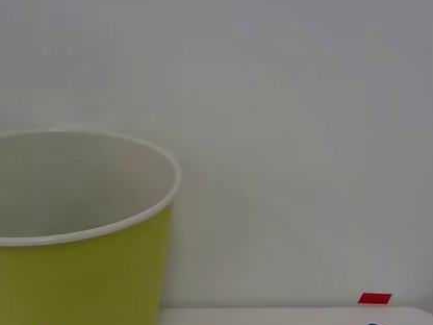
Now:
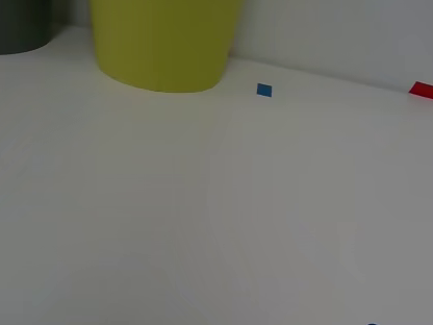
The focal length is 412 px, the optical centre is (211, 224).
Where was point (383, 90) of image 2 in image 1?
[331, 309]
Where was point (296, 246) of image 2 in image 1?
out of view
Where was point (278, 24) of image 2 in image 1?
[205, 272]
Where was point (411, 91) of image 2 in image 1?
[361, 301]
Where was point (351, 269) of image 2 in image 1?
out of view
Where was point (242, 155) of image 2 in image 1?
out of view
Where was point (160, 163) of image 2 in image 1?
out of view
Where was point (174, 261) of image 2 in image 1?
out of view
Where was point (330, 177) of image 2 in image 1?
out of view
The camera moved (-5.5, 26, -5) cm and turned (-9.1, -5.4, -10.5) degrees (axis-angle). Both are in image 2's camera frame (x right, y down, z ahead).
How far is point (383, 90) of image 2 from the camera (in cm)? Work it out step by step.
Same point in image 1: (331, 309)
Lens distortion: small
Without the rotation = (331, 309) rotated by (9.1, 5.4, 10.5) degrees = (359, 268)
Shift in y = 268 − 90 = 178 px
Pixels from centre = 268 − 224 = 44 px
Depth = (focal length × move down − pixels from centre × move ahead) ÷ shift = (412 × 26 − 44 × (-5)) ÷ 178 = (10712 − (-220)) ÷ 178 = 10932 ÷ 178 = 61.4 cm
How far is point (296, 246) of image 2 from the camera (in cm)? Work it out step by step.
Same point in image 1: out of view, so can't triangulate
Estimated depth ≈ 29.4 cm
